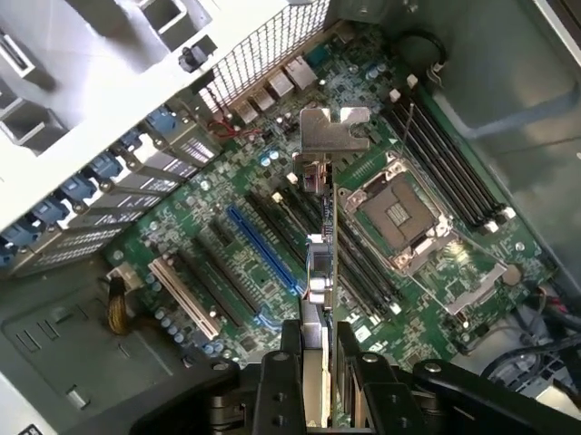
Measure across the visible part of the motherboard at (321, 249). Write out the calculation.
Real span ≈ 30.4 cm
Endpoints: (201, 348), (460, 137)
Span in pixels = √((460 - 201)² + (348 - 137)²) = 334 px
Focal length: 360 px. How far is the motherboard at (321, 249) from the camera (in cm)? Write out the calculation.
Distance = focal length · real span / span in pixels = 360 · 30.4 / 334 = 32.8 cm
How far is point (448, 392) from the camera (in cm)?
9.3
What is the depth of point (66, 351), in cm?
22.0
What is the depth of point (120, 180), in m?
0.209
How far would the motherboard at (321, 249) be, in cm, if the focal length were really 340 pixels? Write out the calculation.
Distance = focal length · real span / span in pixels = 340 · 30.4 / 334 = 30.9 cm
